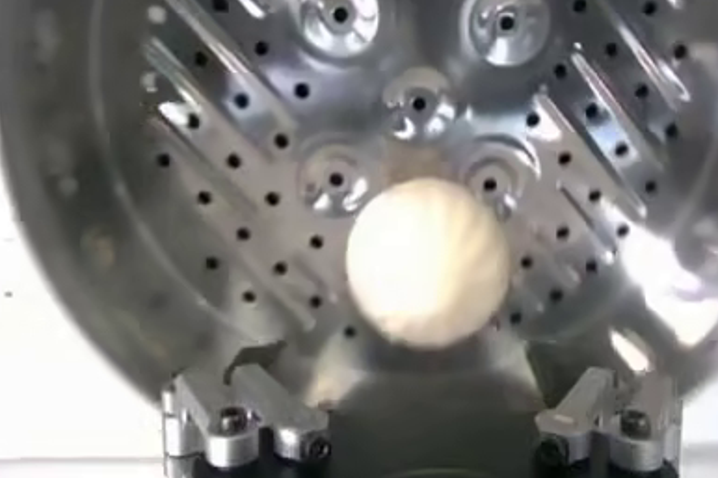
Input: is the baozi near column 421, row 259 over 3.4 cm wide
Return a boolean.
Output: True
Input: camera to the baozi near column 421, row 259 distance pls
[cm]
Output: Roughly 26.9 cm.
